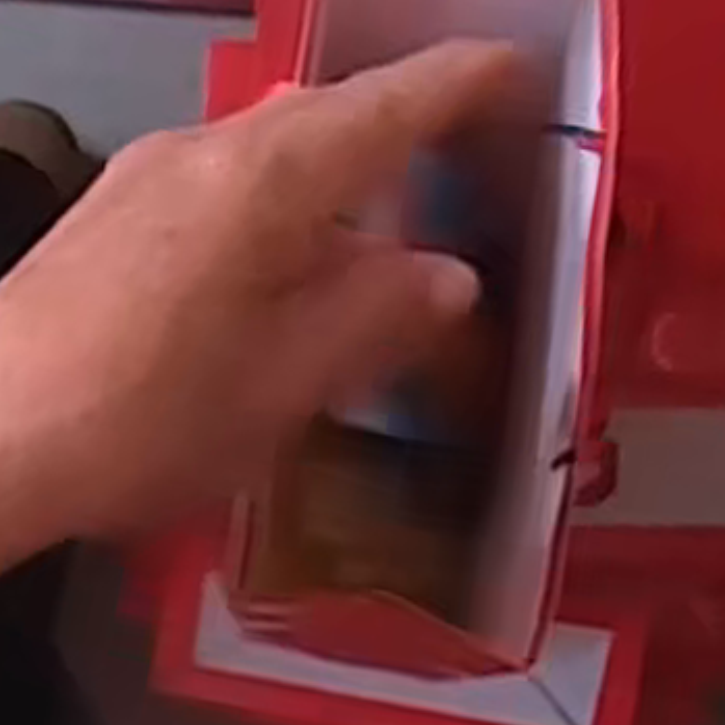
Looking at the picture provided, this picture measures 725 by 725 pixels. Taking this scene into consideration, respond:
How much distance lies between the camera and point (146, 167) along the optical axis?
1.064ft

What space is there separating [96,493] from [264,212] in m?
0.063

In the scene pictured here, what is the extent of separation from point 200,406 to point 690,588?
0.388m

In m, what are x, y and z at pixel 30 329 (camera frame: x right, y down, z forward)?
(-0.061, -0.006, 0.298)

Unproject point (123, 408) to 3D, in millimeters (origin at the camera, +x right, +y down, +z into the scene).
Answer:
(-43, 8, 294)

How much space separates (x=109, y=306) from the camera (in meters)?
0.299

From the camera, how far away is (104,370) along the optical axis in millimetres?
293

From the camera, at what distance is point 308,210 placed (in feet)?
1.057

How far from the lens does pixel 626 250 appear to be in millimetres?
663

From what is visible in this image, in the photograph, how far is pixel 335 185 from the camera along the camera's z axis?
32.9cm

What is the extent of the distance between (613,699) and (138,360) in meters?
0.407

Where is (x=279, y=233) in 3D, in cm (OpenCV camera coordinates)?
(-1.6, -2.5, 31.7)

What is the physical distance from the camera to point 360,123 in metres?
0.336

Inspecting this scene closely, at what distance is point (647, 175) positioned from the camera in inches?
26.49

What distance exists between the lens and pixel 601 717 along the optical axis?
25.99 inches

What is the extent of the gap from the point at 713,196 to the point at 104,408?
1.416ft

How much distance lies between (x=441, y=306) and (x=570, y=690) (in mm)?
346
